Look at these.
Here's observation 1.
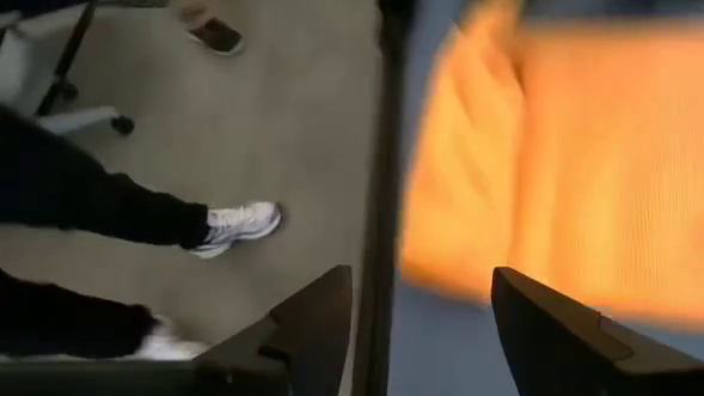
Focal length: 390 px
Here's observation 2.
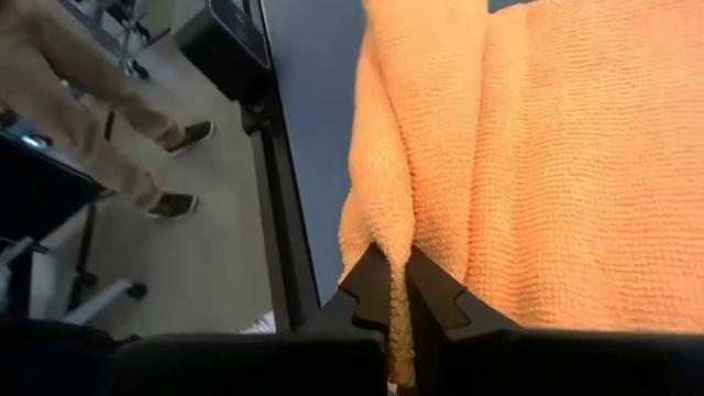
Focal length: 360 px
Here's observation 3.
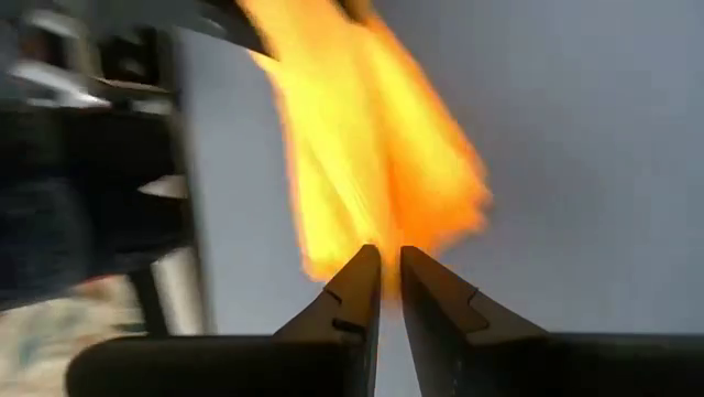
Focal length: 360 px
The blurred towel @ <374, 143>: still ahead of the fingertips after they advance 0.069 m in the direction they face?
no
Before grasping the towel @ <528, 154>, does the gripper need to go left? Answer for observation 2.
no
